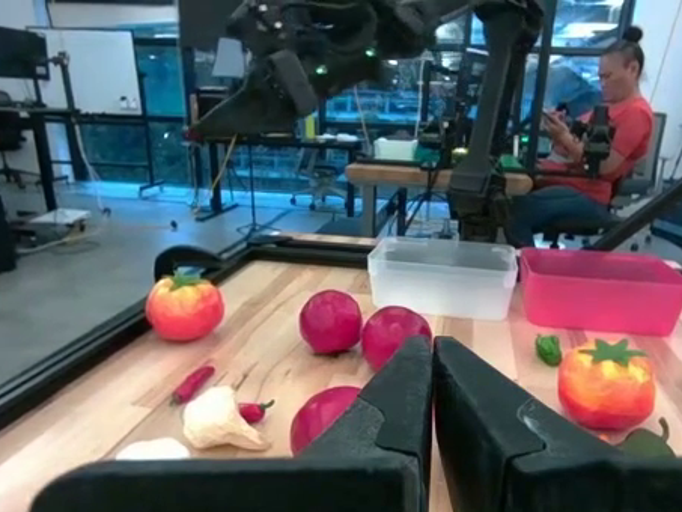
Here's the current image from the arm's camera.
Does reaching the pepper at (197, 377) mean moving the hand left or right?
For the pepper at (197, 377), it's left.
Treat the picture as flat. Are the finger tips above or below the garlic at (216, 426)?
The finger tips appear above the garlic at (216, 426) in the picture.
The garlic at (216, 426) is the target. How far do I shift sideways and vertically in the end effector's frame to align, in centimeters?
In the gripper frame, pointing the fingers straight at the garlic at (216, 426) calls for a shift of 13.3 centimeters to the left and 16.6 centimeters down.
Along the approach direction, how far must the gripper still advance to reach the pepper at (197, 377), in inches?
11.3 inches.
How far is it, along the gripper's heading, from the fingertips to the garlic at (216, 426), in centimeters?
Looks like 19.6 centimeters.
